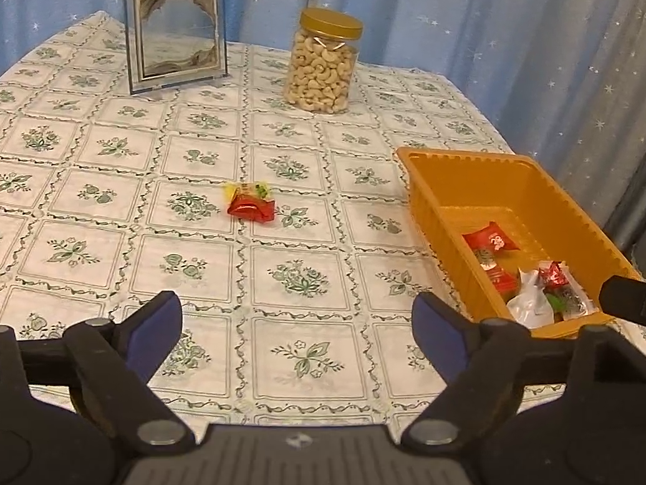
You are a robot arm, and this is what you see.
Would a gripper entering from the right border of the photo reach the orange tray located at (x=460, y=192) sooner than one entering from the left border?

yes

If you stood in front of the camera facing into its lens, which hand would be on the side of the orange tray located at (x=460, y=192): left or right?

left

